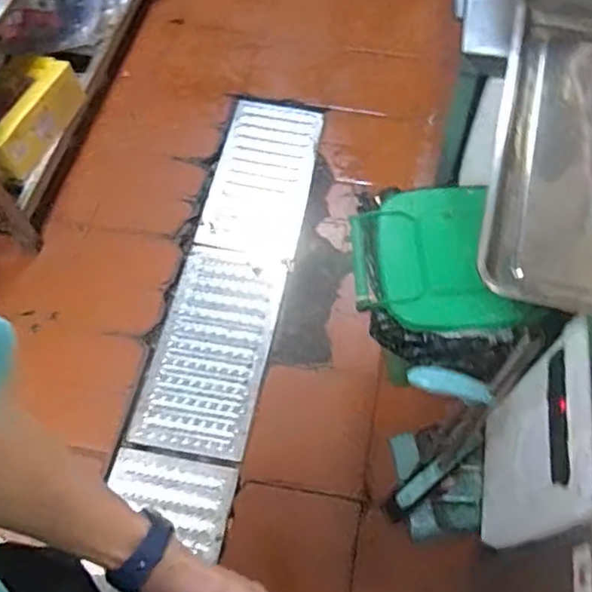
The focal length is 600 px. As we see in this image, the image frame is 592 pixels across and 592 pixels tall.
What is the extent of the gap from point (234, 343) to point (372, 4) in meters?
1.458

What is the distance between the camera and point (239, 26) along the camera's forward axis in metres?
2.210

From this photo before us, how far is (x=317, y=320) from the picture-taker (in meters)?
1.656

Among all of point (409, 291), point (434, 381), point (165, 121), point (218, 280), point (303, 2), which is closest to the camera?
point (434, 381)

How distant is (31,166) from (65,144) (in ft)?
0.515

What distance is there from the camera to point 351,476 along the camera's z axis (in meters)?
1.436

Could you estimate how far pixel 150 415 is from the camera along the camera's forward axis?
158.0 centimetres

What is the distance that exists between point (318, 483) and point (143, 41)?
163.9 cm

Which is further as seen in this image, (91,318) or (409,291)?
(91,318)

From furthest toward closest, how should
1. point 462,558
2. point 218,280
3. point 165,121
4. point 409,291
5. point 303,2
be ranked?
point 303,2 > point 165,121 > point 218,280 > point 462,558 > point 409,291

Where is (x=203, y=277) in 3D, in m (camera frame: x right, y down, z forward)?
(-0.265, -0.058, 1.763)

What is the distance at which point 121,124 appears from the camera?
1.948m

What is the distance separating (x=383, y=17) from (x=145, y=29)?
0.893 m

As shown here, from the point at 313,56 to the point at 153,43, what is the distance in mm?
590

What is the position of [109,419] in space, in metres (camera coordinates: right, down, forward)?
(-0.466, 0.306, 1.582)

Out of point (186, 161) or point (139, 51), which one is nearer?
point (186, 161)

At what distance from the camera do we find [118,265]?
1.768m

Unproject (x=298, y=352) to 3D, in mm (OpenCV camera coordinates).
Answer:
(10, 146, 1623)

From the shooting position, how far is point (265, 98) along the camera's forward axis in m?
2.056

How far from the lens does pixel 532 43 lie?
0.982 metres

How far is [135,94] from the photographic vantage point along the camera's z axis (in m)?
2.024

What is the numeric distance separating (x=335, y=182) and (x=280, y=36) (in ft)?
2.378

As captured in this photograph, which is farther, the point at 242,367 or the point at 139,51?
the point at 139,51
